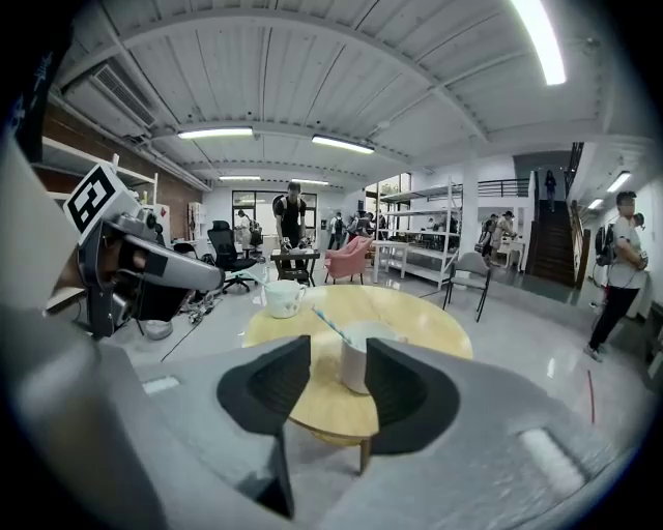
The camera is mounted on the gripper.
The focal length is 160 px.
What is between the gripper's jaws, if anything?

A white cup

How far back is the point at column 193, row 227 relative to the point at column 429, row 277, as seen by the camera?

Just about 3.4 ft.

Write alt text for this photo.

A wide-angle view from a robot gripper at a round table in a busy, open workspace with people in the background.

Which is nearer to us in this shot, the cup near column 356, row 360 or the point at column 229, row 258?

Should be the cup near column 356, row 360.

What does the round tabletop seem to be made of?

It seems to be made of light-coloured wood.

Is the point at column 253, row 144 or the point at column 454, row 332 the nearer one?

Closer: the point at column 454, row 332

